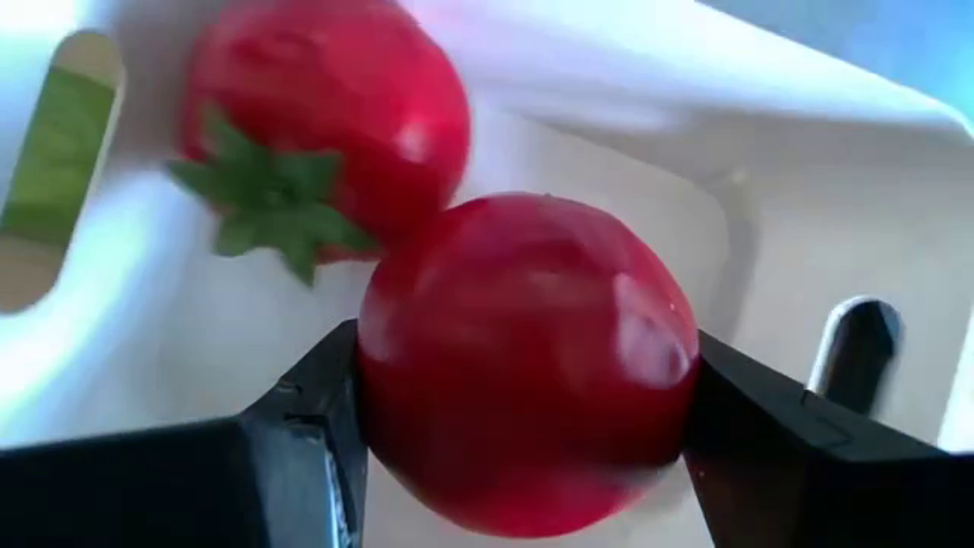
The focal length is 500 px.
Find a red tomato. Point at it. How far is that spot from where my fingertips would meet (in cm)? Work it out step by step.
Where the fingertips would meet: pixel (534, 358), depth ~ 10.9 cm
Red tomato: pixel (326, 75), depth ~ 10.3 cm
Forward = object depth - fingertip depth = 10.3 - 10.9 = -0.6 cm
Right of the fingertips ~ -4.4 cm
Down from the fingertips ~ -6.0 cm
Straight-line distance = sqrt(forward**2 + right**2 + down**2) = sqrt((-0.6)**2 + (-4.4)**2 + (-6.0)**2) = 7.5 cm
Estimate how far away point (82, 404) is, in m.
0.140
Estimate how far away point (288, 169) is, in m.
0.110
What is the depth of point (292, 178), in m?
0.111
